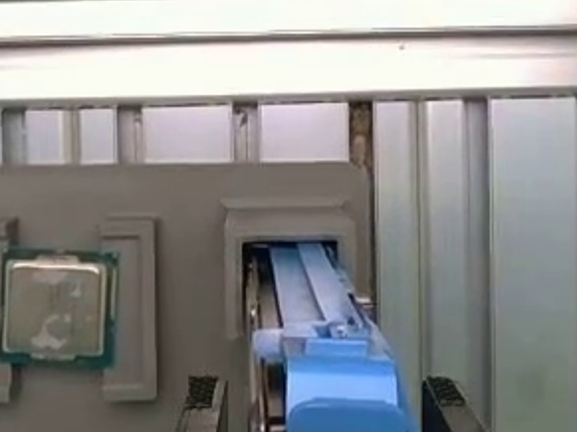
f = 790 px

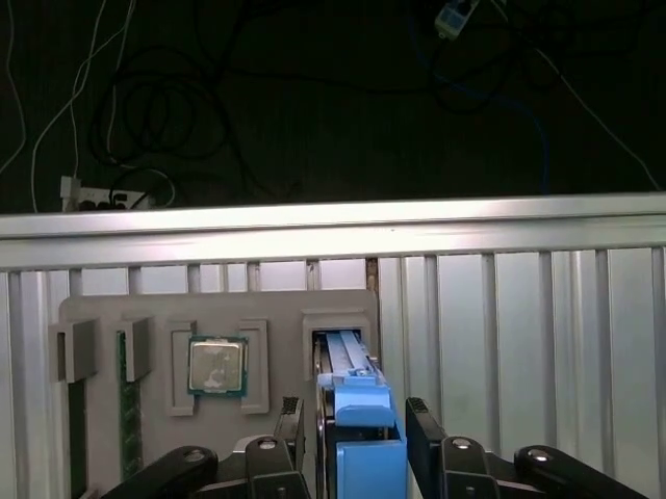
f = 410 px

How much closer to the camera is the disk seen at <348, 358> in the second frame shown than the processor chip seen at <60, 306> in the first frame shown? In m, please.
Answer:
0.07 m
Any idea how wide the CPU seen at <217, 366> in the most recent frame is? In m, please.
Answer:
0.04 m
